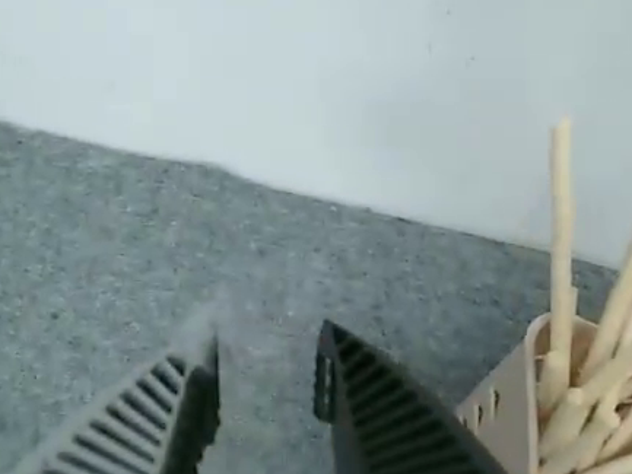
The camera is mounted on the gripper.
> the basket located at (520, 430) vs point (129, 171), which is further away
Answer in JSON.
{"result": "point (129, 171)"}
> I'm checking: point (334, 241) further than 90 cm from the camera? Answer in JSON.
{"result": false}
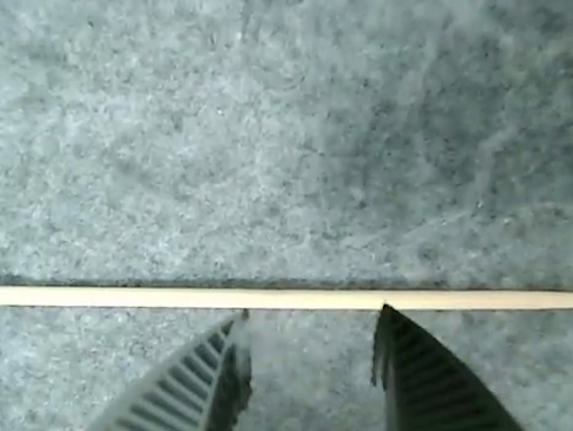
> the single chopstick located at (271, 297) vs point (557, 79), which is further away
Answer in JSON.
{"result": "single chopstick located at (271, 297)"}
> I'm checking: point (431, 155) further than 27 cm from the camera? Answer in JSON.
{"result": false}
